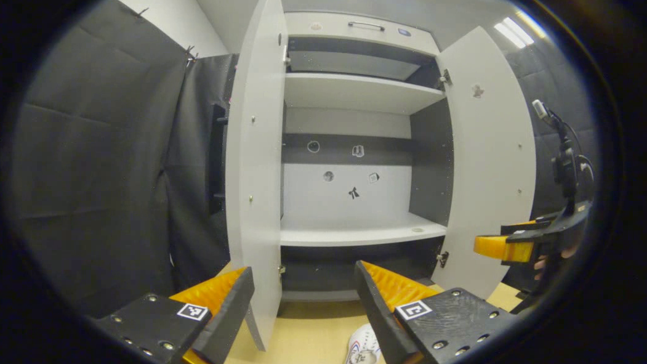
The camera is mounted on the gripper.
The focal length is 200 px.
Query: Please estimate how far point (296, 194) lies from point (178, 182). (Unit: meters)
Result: 0.521m.
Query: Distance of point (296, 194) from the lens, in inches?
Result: 25.4in.
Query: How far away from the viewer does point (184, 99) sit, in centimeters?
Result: 65.0cm.
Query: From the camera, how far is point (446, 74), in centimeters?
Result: 43.2cm.
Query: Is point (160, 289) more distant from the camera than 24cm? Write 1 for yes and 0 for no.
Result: 1
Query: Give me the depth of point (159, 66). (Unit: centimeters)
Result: 50.5cm.
